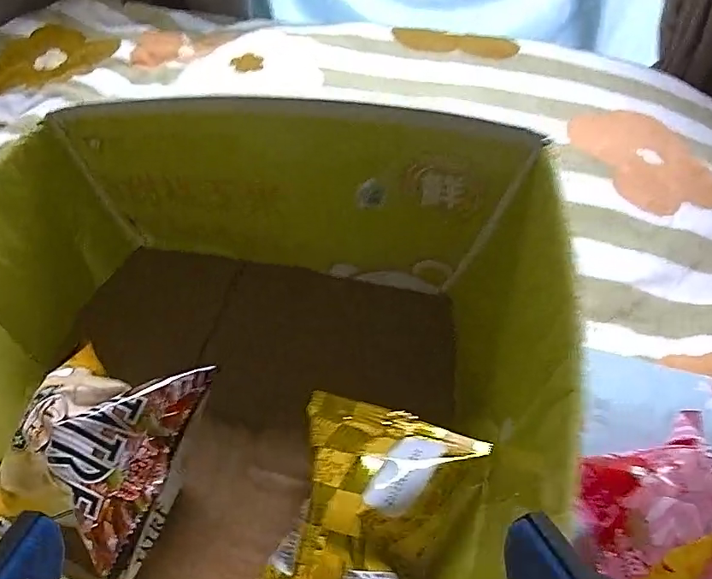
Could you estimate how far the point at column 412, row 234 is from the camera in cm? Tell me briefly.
Looks like 30.0 centimeters.

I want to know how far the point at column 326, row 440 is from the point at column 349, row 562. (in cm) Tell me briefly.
Around 5.4 centimeters, point to point.

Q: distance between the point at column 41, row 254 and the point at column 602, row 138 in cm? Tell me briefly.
That's roughly 82.0 centimeters.

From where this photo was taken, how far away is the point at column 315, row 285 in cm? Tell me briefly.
The point at column 315, row 285 sits about 34.1 centimeters away.

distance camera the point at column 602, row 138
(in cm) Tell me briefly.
The depth is 78.8 centimeters.

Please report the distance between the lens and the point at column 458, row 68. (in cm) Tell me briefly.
About 91.7 centimeters.

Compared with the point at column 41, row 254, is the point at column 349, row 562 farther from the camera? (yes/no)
No.

